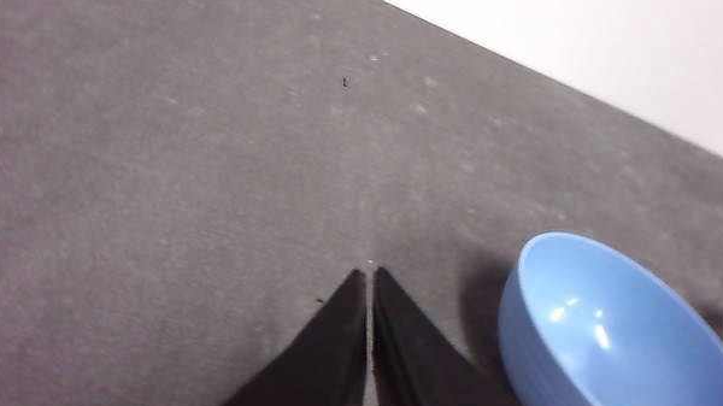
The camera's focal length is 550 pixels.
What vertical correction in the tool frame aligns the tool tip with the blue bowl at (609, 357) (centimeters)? Down 15.0 cm.
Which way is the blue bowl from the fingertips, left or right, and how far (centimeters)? Right 13.6 cm.
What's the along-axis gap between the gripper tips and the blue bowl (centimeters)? 15.1 cm.
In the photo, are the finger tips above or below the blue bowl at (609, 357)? Above.
